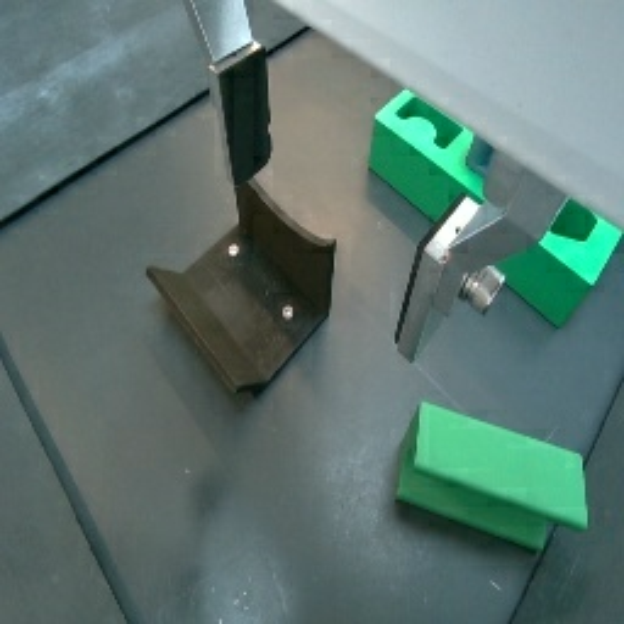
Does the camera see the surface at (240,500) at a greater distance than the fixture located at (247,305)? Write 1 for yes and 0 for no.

0

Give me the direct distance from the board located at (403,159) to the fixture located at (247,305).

0.196 meters

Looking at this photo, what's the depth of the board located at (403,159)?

0.389 meters

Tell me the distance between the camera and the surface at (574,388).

0.318 meters

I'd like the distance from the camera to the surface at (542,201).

0.085 meters

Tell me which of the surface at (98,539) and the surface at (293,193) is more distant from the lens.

the surface at (293,193)

